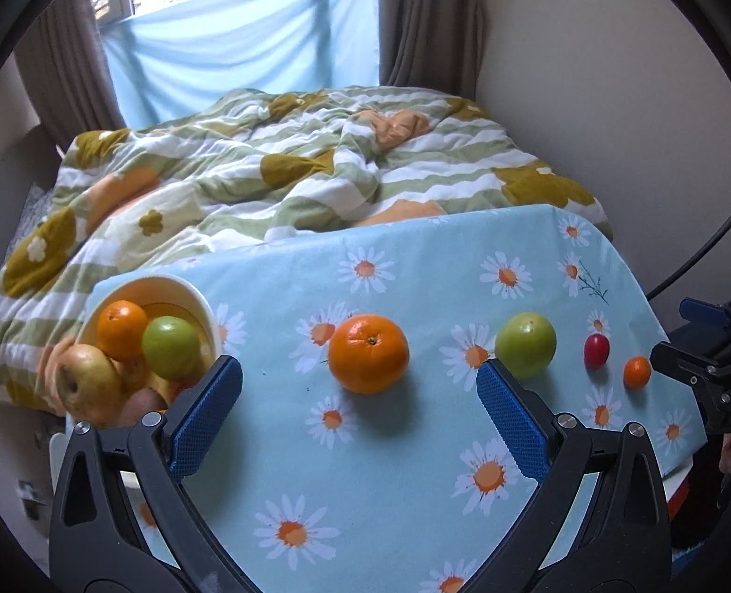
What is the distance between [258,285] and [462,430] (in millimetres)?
222

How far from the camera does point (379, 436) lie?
19.8 centimetres

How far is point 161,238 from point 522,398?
70.7 centimetres

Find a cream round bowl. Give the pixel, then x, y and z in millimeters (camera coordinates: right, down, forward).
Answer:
(202, 303), at (-134, 7, 211)

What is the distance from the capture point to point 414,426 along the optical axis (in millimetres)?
202

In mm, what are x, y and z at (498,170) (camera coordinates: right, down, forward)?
(321, -297, 593)

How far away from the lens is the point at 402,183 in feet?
2.062

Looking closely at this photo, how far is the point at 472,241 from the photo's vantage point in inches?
11.69

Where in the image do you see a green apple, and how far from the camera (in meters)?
[171, 348], 0.176 meters

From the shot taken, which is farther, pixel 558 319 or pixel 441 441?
pixel 558 319

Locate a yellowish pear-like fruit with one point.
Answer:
[87,389]

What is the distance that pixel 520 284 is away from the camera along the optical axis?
0.883ft

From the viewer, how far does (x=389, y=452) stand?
19.2 cm

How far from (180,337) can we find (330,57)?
1409 millimetres

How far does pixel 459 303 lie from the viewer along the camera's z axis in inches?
10.12

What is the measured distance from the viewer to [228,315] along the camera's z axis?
0.810ft

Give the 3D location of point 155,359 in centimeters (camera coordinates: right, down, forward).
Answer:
(-15.7, 5.1, 17.2)

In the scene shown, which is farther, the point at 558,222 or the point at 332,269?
the point at 558,222

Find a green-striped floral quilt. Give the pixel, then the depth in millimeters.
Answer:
(293, 170), 588 millimeters

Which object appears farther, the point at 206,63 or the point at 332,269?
the point at 206,63

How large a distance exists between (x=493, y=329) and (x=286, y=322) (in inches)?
7.30
